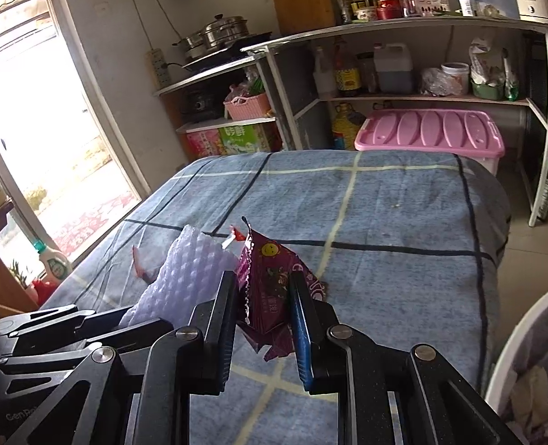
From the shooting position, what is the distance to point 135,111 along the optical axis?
1.239 meters

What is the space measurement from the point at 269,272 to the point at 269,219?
0.257 meters

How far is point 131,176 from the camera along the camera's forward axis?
1.366 metres

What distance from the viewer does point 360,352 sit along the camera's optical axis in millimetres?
71

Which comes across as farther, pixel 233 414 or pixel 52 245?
pixel 52 245

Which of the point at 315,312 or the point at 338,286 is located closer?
the point at 315,312

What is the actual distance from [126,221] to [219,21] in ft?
3.495

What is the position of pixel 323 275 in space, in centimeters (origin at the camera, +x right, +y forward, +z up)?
(4.8, 26.7, -5.2)

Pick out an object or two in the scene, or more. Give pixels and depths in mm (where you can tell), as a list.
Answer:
- bright window [14,111]
- magenta snack wrapper [271,292]: 108 mm
- pink-lidded box [429,134]: 803 mm
- white trash bin [533,341]

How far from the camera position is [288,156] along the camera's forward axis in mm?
489

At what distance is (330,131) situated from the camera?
56.98 inches

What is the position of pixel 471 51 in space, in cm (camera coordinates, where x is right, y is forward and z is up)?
(70.1, 64.2, 57.9)

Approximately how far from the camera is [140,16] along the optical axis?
1065mm

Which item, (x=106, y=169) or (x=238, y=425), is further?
(x=106, y=169)

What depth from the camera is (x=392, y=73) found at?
37.41 inches

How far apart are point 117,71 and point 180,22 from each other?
1.719ft

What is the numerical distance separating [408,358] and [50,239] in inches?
59.69

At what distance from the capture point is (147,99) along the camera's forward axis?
4.157ft
